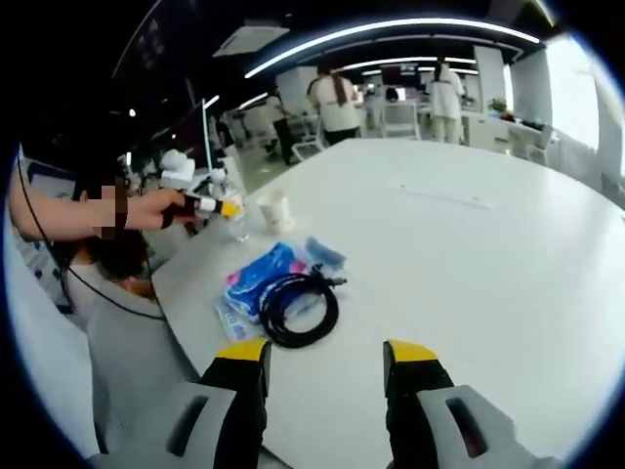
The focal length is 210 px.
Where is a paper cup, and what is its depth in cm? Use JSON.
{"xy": [276, 219], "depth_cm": 42.5}
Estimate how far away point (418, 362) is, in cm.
7.4
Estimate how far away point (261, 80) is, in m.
3.752
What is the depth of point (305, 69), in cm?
377.2
